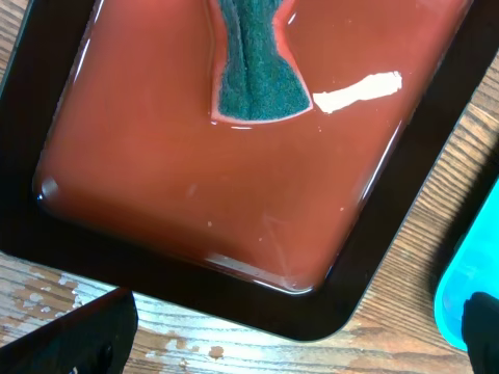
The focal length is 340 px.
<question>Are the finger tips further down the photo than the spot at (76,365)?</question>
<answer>nope</answer>
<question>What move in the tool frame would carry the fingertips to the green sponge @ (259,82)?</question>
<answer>0.7 inches to the left; 1.9 inches up; 3.6 inches forward</answer>
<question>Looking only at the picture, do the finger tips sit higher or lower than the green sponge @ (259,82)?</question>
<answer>lower</answer>
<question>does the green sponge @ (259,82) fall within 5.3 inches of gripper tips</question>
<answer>yep</answer>
